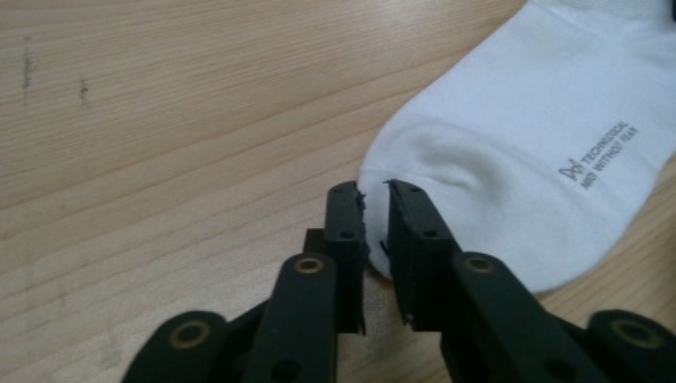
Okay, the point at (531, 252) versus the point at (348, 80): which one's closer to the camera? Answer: Going with the point at (531, 252).
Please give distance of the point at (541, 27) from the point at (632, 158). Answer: 2.5 in or so.
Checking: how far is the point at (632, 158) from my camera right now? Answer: About 4.9 in from the camera.
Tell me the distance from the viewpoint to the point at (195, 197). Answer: Maybe 4.6 in.
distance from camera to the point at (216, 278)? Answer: 4.2 in from the camera.
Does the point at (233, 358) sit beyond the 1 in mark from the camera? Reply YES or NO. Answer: YES.
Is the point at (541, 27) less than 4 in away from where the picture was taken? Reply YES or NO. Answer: NO.
